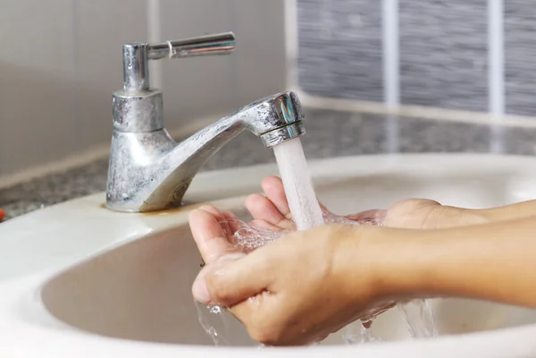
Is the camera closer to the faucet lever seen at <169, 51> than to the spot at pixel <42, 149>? Yes
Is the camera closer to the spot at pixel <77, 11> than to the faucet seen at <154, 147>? No
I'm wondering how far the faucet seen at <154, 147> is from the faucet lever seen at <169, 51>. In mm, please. 59
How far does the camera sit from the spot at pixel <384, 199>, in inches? 36.6
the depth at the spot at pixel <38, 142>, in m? 0.983
